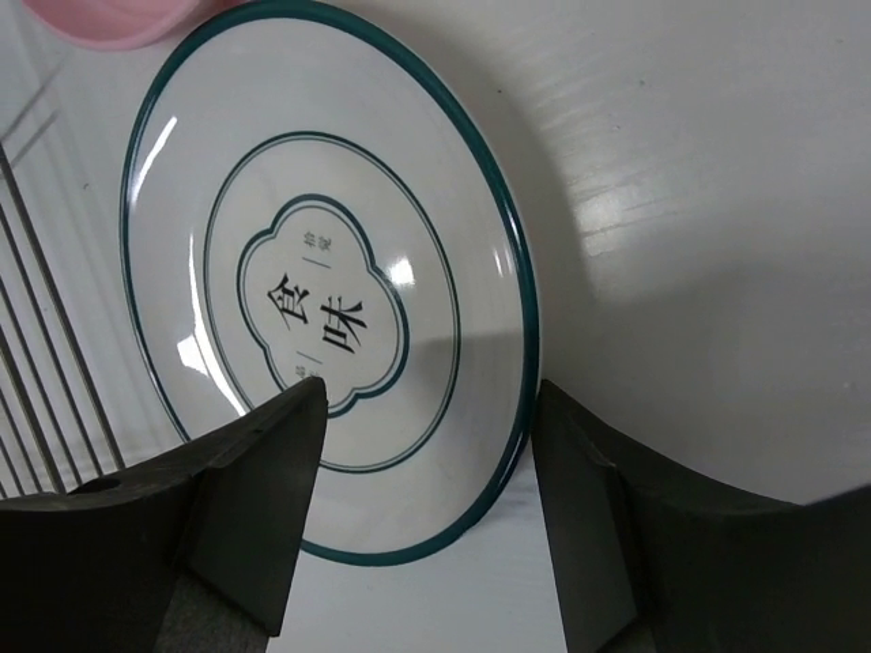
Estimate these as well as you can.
**Which half of the photo could be discarded by mistake without losing the part of the pink plate at (89, 23), right or left?**
Right.

**Turn this picture through a half turn: is the pink plate at (89, 23) then on the right or left of it?**
Right.

**Should someone behind the camera, looking the same way, grab the dish rack at (56, 429) with their left or right hand to avoid reaching across their body?**
Left.

